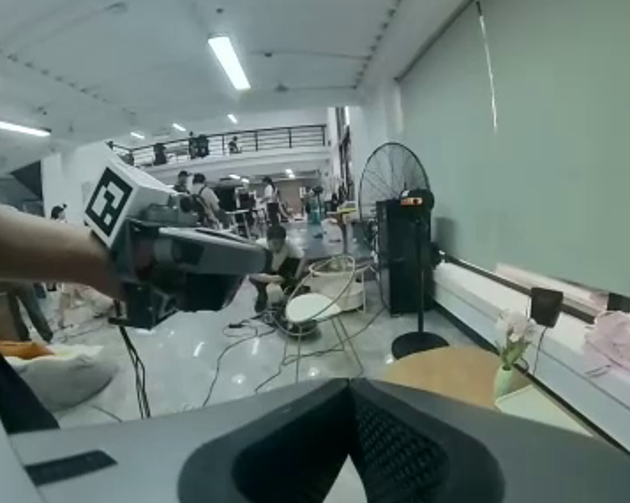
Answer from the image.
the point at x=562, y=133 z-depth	0.972 metres
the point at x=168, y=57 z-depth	2.532 metres
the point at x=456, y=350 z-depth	1.002 metres
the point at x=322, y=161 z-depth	4.518 metres
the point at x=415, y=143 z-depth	2.860 metres
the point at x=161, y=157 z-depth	4.476 metres
